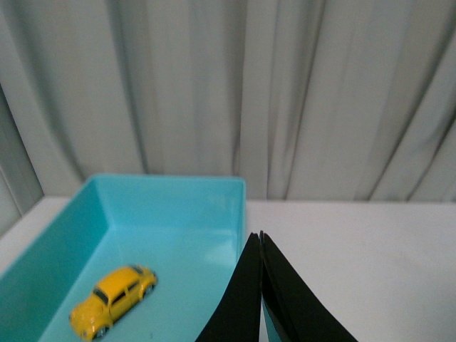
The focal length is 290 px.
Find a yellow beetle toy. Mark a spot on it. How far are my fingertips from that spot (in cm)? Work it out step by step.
Where the fingertips would meet: pixel (252, 235), depth ≈ 10.2 cm
Yellow beetle toy: pixel (112, 300), depth ≈ 32.0 cm
Forward = object depth - fingertip depth = 32.0 - 10.2 = 21.8 cm
Right of the fingertips ≈ -13.9 cm
Down from the fingertips ≈ 12.1 cm
Distance = sqrt(forward^2 + right^2 + down^2) = sqrt(21.8^2 + (-13.9)^2 + 12.1^2) = 28.5 cm
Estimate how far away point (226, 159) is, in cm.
49.5
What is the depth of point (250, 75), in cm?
39.8
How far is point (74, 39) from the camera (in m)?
0.390
